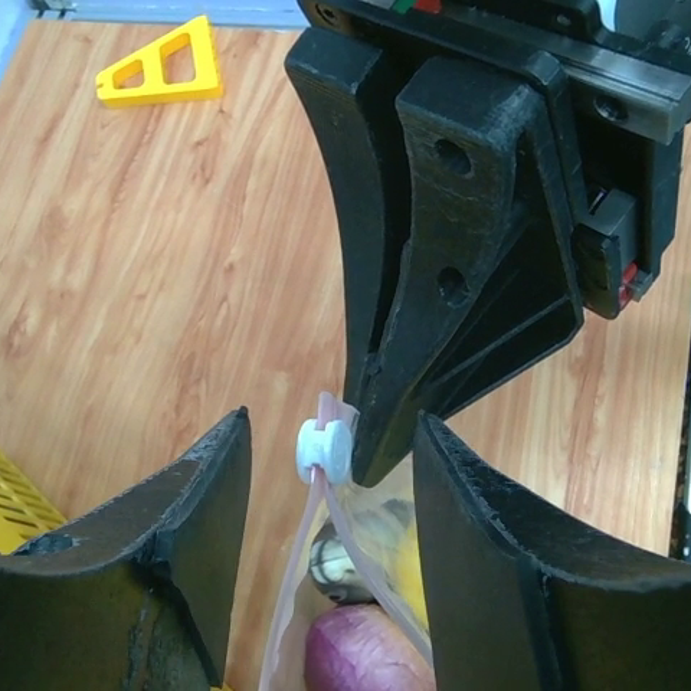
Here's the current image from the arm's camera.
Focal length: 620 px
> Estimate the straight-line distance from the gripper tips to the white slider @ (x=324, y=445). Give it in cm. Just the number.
0.6
